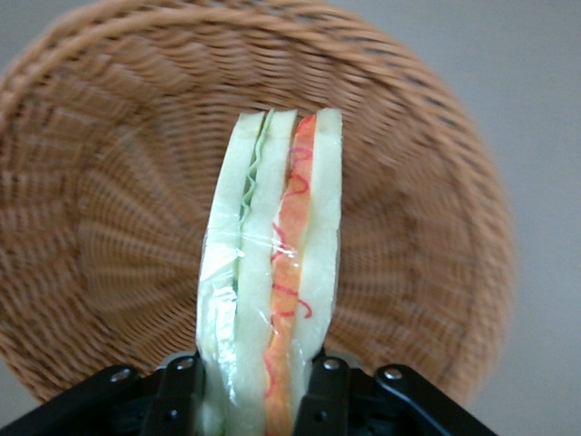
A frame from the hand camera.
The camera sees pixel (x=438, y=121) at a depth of fifteen centimetres.
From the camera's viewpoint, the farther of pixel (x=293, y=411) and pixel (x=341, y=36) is pixel (x=341, y=36).
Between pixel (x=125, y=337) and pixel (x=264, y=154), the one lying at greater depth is pixel (x=125, y=337).
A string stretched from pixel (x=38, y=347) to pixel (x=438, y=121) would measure twenty-six centimetres.
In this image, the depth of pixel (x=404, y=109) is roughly sixteen centimetres.
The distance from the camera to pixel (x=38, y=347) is twenty-two centimetres.
